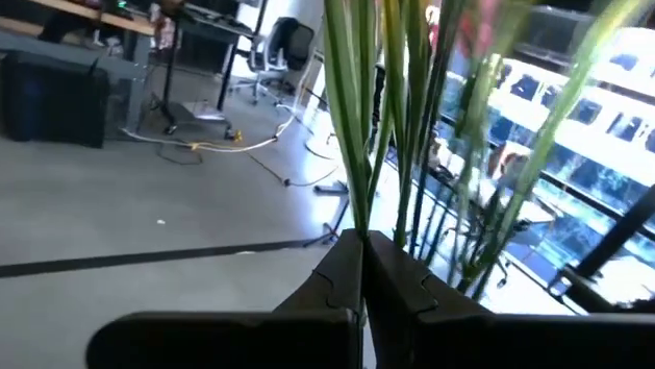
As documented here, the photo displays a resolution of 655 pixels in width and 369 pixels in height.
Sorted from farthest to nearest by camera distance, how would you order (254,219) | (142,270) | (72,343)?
(254,219), (142,270), (72,343)

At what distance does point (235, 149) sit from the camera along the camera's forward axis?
3701 mm

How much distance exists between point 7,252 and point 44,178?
73.7 cm

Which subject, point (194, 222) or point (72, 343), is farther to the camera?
point (194, 222)

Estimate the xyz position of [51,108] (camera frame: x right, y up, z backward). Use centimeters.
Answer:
(-213.4, 58.3, -262.2)

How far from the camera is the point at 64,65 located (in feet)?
8.419

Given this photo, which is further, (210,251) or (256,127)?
(256,127)

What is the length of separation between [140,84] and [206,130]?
902mm

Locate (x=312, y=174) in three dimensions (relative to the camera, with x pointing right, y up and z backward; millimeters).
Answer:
(-166, 112, -3861)

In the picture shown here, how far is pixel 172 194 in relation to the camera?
2639 mm

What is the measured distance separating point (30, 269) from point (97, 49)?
1.926 metres

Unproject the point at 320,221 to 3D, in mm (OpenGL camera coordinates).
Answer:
(-65, -335, -3056)

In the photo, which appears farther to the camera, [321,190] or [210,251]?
[321,190]

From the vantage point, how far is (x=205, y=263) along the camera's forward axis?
2.143 m

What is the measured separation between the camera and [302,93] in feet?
17.272

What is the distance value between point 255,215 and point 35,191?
1433mm

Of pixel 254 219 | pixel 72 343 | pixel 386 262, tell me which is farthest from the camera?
pixel 254 219

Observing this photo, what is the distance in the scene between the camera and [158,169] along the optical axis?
113.29 inches

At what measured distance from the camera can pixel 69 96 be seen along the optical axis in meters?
2.652

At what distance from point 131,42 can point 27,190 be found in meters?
1.484

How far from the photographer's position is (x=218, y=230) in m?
2.459

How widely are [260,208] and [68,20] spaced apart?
2.055m

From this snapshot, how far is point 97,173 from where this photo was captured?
2545 mm
